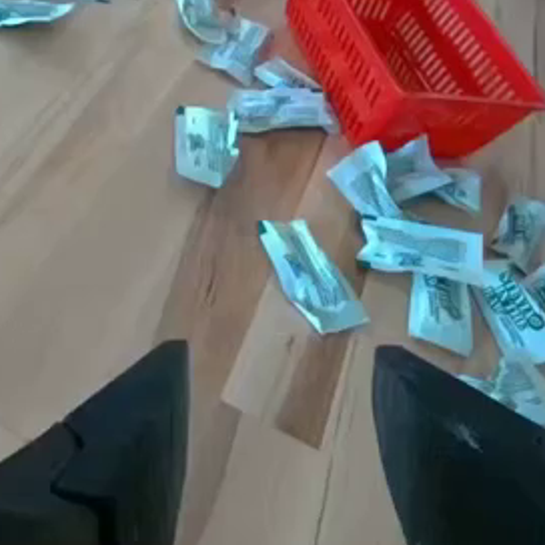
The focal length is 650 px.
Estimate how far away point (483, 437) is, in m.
0.07
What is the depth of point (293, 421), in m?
0.26
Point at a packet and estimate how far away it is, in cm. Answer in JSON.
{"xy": [317, 289], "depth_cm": 29.7}
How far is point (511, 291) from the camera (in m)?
0.33
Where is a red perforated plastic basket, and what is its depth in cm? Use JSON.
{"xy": [419, 71], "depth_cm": 43.7}
